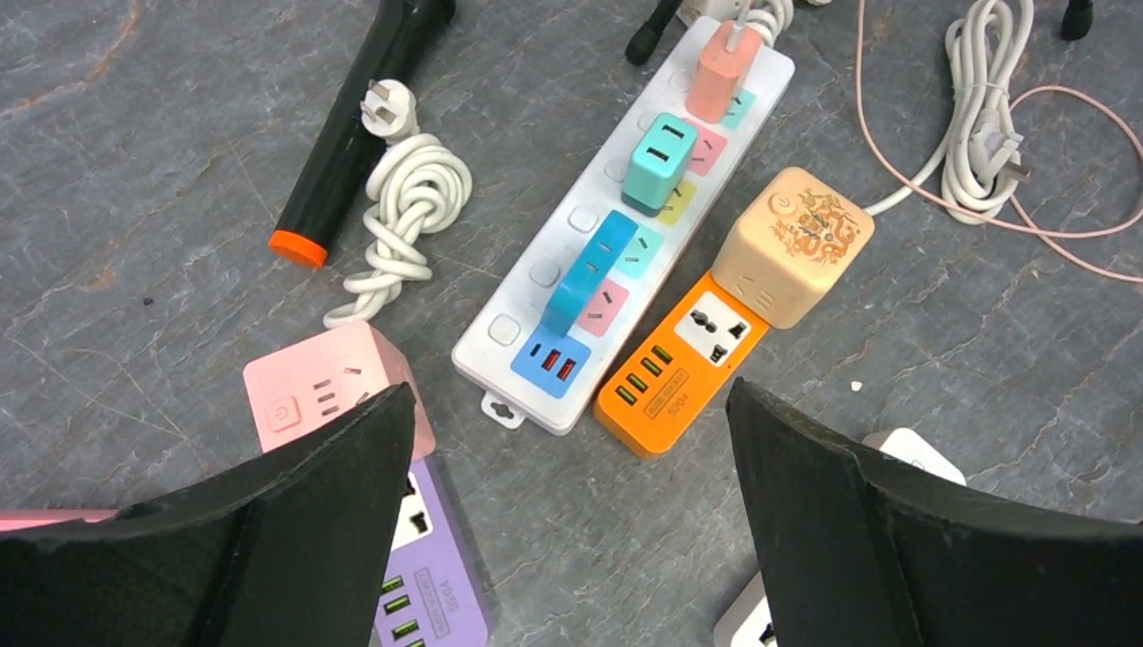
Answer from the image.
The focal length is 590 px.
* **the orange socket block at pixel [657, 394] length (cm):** 10.5
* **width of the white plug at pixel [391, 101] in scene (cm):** 3.3
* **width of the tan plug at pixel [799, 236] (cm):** 5.5
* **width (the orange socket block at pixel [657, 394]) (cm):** 4.8
